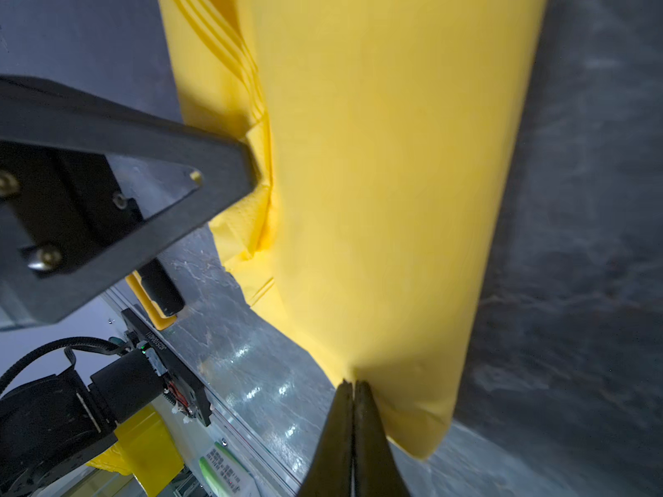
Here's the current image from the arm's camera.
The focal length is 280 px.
Compute the norm of the vector from pixel (322, 459) to pixel (252, 259). Measure in centimetres.

About 7.0 centimetres.

What is the depth value of pixel (579, 347)? Measure in centimetres.

About 5.7 centimetres.

Next, the distance between pixel (310, 384) and pixel (303, 90). Measure in centimetres.

About 12.8 centimetres.

If I'm looking through this camera, how far away is pixel (252, 259)? Measure in centimetres.

About 11.3 centimetres.

Range to pixel (310, 384)? Measure in centimetres.

About 14.5 centimetres.

Does the camera see pixel (218, 18) from a shorter distance than pixel (574, 318)?

No.

how far is pixel (579, 347) from pixel (574, 318) in real life
Measure in centimetres.

About 0.7 centimetres.

